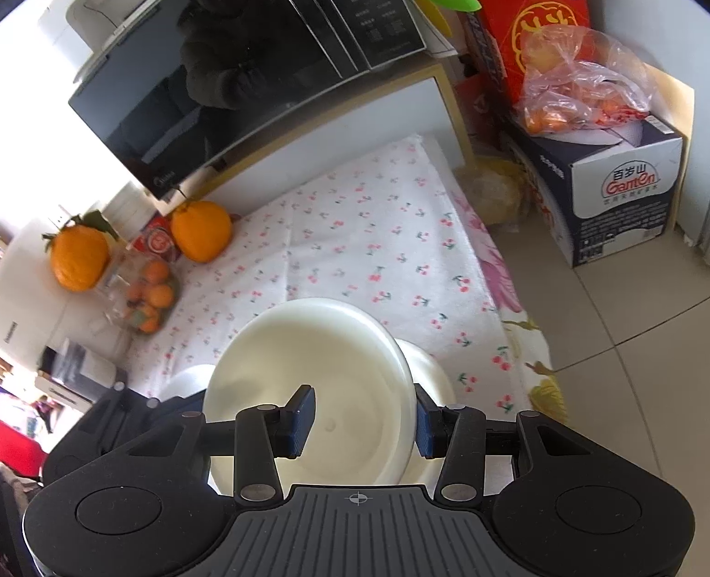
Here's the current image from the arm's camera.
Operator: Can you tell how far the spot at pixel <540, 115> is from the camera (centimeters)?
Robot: 43.0cm.
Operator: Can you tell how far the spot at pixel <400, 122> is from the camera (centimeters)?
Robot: 46.7cm.
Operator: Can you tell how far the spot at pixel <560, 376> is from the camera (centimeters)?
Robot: 46.9cm.
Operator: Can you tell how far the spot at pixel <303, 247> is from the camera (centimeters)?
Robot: 41.1cm.
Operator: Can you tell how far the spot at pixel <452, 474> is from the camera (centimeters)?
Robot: 5.9cm.
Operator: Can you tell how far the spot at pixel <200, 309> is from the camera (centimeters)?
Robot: 44.5cm.
